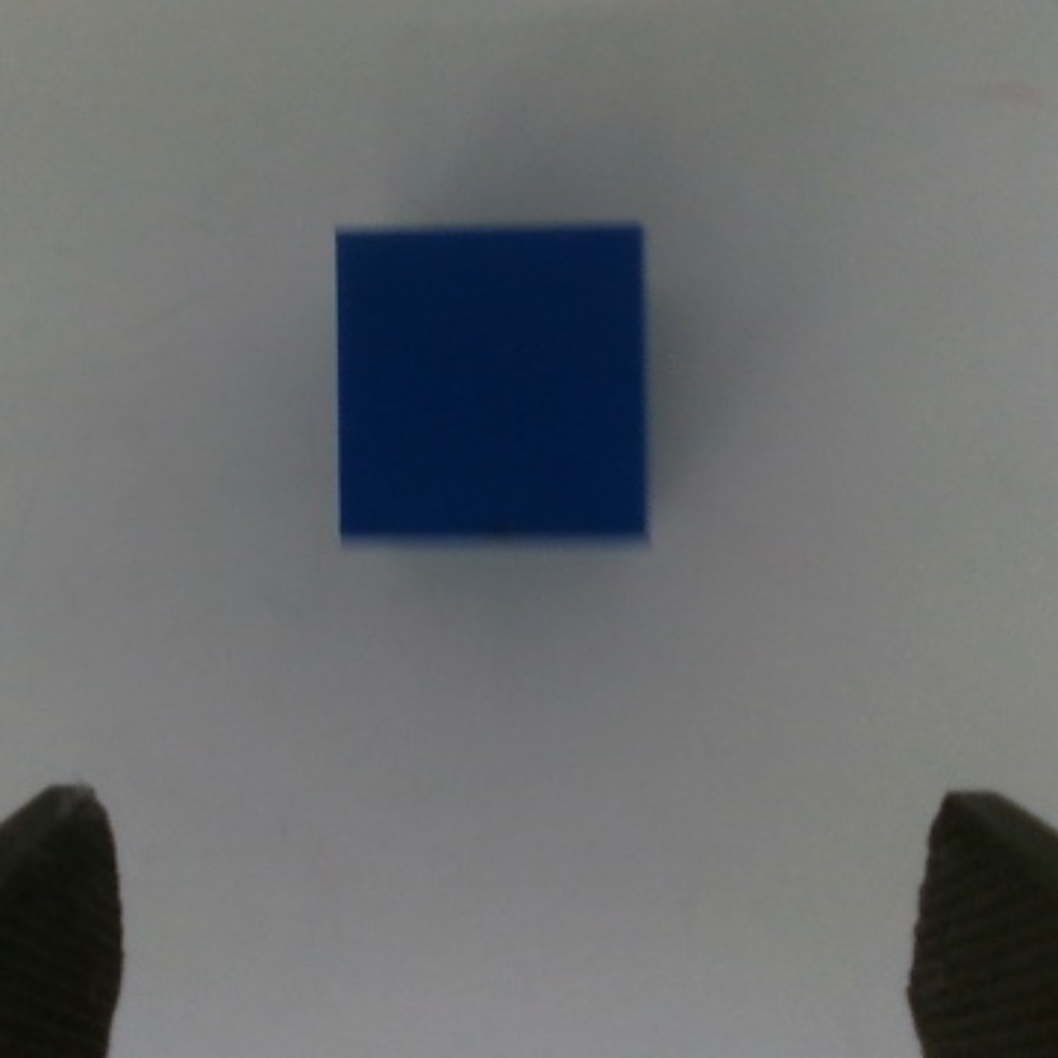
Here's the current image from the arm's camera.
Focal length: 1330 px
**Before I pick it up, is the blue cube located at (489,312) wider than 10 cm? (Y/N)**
N.

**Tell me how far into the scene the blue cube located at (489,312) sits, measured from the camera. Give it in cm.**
21.8 cm.

